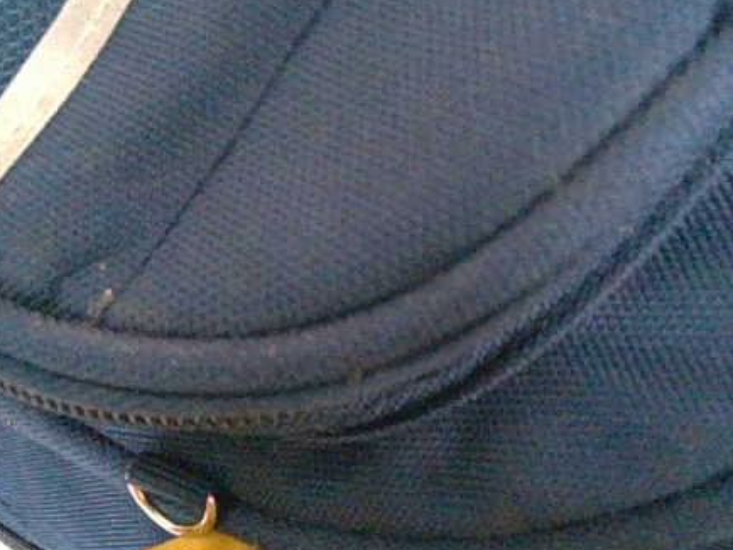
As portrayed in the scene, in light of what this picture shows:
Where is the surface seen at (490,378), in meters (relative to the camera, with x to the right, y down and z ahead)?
(0.012, 0.010, 0.063)

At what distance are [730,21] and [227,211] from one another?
0.046m

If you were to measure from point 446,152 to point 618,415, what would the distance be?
1.22 inches

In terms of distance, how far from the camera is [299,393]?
62 millimetres

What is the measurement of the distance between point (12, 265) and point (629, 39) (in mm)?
63

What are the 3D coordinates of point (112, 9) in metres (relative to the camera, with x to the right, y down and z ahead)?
(-0.026, -0.027, 0.067)

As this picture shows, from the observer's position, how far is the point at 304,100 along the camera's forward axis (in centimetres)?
6.2

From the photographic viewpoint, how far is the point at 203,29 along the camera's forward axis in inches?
2.51

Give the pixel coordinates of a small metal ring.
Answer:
(173, 501)

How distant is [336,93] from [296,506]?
44 mm

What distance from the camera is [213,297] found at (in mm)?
63

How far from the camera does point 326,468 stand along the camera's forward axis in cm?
7.0

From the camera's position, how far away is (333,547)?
69mm

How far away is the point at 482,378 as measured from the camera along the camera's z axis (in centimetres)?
6.4

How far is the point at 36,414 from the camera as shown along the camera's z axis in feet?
0.244
